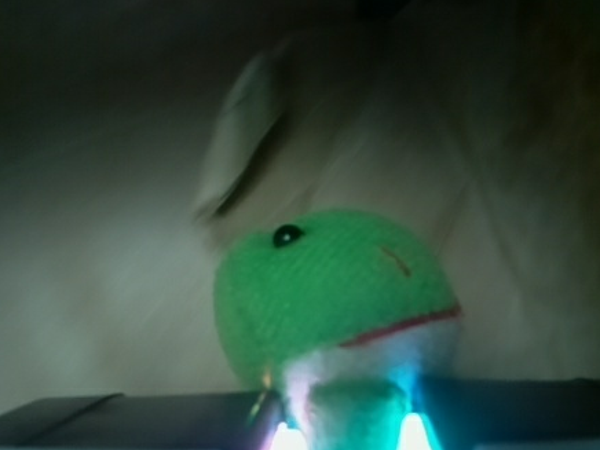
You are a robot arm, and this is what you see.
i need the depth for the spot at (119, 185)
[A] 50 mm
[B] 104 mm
B
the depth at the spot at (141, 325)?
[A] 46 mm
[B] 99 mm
B
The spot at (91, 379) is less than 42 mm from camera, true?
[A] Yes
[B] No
B
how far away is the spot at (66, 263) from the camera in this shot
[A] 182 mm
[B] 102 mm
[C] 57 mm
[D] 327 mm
B
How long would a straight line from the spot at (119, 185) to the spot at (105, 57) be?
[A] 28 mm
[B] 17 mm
A
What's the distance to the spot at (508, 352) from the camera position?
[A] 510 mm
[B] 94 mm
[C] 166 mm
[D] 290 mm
B
